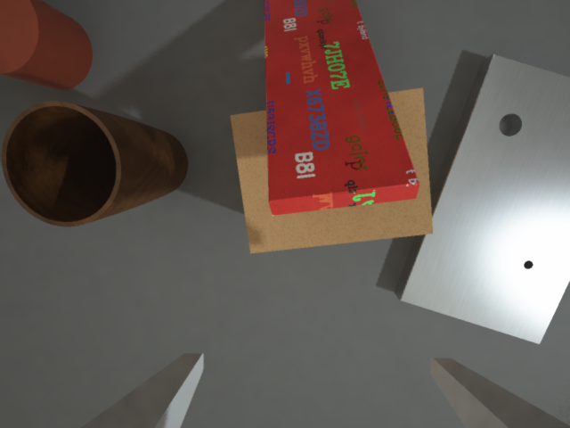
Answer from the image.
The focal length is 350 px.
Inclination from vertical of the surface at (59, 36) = 0 deg
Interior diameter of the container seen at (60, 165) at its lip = 0.05 m
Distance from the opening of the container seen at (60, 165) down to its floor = 0.09 m
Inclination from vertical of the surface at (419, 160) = 90 deg
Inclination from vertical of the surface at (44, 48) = 0 deg
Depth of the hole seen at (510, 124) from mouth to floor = 0.01 m
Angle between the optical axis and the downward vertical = 10 deg
